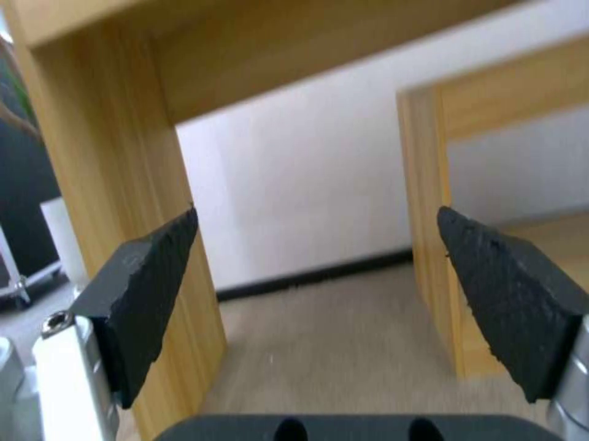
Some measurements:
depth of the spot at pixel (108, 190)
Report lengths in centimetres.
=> about 57.2 cm
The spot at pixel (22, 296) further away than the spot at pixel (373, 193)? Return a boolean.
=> true
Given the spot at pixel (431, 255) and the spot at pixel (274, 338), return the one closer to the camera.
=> the spot at pixel (431, 255)
